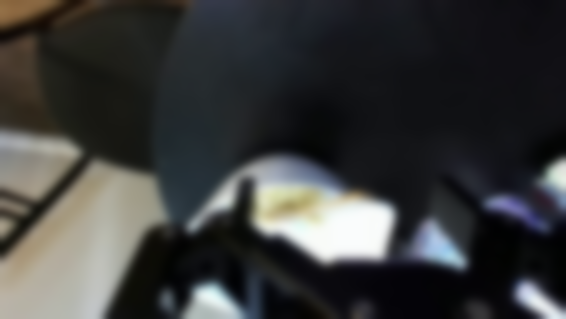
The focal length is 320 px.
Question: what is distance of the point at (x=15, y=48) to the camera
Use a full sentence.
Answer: The camera sees the point at (x=15, y=48) at a depth of 1.277 m.

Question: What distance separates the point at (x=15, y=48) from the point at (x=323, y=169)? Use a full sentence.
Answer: The estimated distance from the point at (x=323, y=169) to the point at (x=15, y=48) is 1.430 m.

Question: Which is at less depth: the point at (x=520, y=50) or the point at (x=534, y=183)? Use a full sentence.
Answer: When the point at (x=520, y=50) and the point at (x=534, y=183) are compared by distance to the camera, the closer is the point at (x=520, y=50).

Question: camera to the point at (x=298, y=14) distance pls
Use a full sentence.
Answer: The z-distance from the camera to the point at (x=298, y=14) is 0.425 m.

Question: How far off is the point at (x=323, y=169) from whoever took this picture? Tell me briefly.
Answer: The point at (x=323, y=169) sits 0.513 m from the camera.

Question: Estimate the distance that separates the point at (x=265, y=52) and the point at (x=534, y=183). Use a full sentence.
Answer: The distance of the point at (x=265, y=52) from the point at (x=534, y=183) is about 0.548 m.

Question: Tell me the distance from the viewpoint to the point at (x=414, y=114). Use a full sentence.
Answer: The camera is separated from the point at (x=414, y=114) by 0.513 m.

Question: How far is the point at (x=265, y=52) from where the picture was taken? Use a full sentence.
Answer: The camera sees the point at (x=265, y=52) at a depth of 0.454 m.

